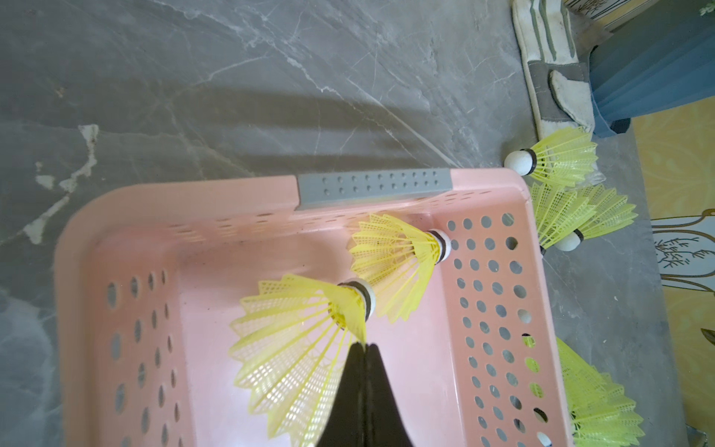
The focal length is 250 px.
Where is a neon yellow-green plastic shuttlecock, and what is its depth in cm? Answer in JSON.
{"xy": [559, 160], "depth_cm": 26.3}
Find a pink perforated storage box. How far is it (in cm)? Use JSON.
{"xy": [475, 396], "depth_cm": 20.6}
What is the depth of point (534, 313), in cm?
16.0
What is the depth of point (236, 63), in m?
0.167
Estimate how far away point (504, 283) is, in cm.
17.4
